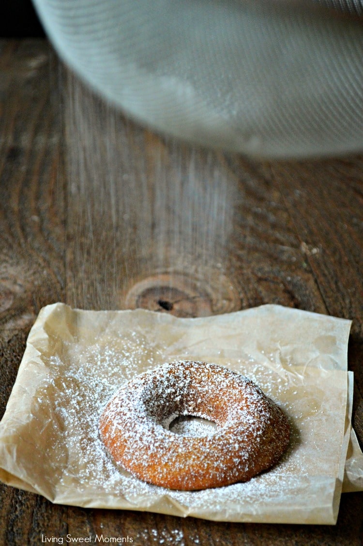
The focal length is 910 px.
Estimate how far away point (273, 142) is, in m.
0.51
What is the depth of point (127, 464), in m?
0.39
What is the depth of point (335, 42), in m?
0.43
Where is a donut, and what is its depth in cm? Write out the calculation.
Pixel: (193, 455)
Endpoints: (98, 422), (289, 431)
Span in the image = sqrt((289 - 98)**2 + (431 - 422)**2) = 191 px
Real span ~ 8.4 cm
Depth = focal length * real span / span in the image = 910 * 8.4 / 191 = 40.0 cm
